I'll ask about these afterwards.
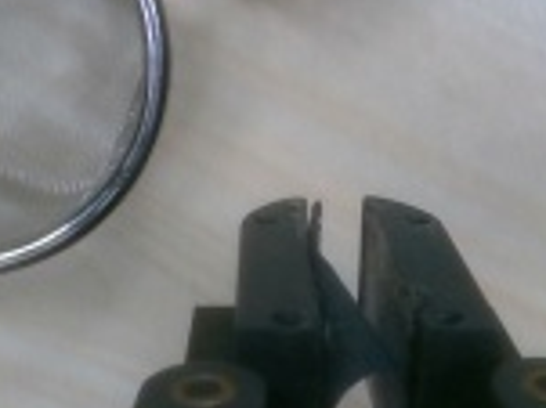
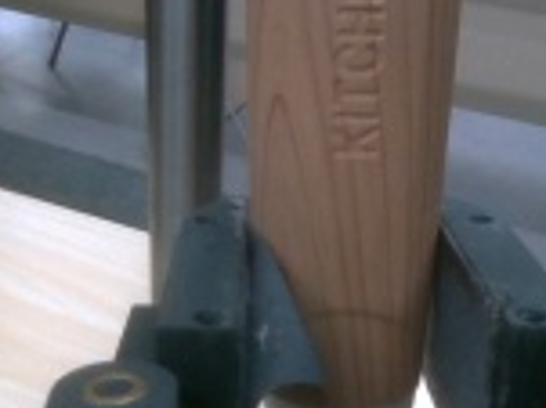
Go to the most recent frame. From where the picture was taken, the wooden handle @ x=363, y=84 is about 3.4 in away.
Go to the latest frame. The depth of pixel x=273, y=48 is 3.5 in.
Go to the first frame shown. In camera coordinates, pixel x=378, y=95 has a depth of 6.0 in.
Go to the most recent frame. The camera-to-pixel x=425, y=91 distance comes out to 3.5 in.
